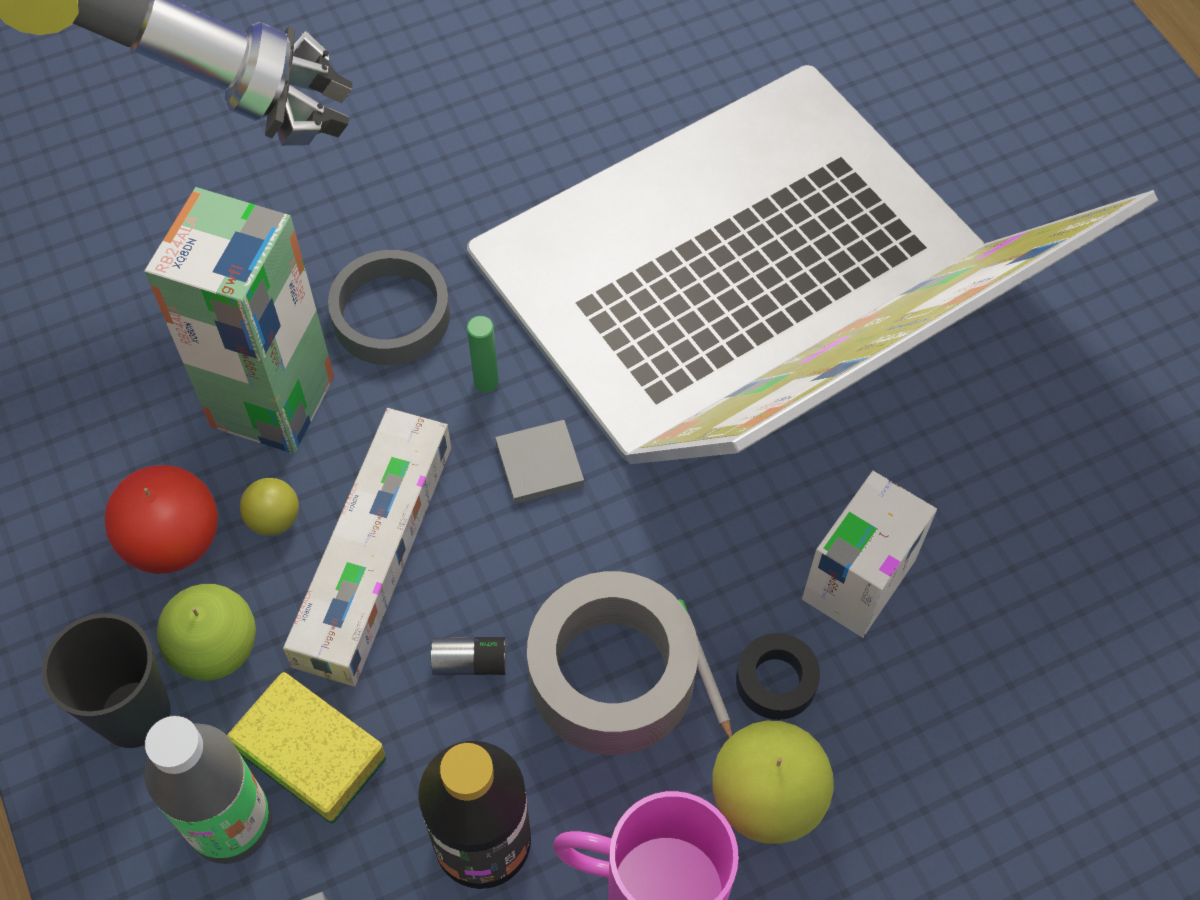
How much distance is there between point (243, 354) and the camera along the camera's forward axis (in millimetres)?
1064

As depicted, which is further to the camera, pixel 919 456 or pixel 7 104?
pixel 7 104

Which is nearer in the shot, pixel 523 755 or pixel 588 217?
pixel 523 755

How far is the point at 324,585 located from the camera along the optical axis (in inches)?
42.69

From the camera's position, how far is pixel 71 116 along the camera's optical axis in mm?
1334

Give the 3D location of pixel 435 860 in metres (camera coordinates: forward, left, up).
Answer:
(1.031, 0.108, -0.269)

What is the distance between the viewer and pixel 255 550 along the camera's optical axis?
44.83 inches

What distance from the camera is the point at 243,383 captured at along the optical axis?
1102 mm

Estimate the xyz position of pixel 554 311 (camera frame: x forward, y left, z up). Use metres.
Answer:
(1.226, 0.035, 0.108)

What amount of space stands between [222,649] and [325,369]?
0.791 feet

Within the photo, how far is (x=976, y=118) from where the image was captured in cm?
133.8

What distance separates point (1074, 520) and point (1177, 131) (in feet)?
1.29

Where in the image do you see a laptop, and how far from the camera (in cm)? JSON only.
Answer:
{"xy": [750, 271], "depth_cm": 124.5}

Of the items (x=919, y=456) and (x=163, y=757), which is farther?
(x=919, y=456)

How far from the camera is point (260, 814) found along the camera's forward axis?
1.01m

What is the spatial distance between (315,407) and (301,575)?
13.6cm

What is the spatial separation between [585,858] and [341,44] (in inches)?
29.54

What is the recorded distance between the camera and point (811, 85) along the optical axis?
133.9 centimetres
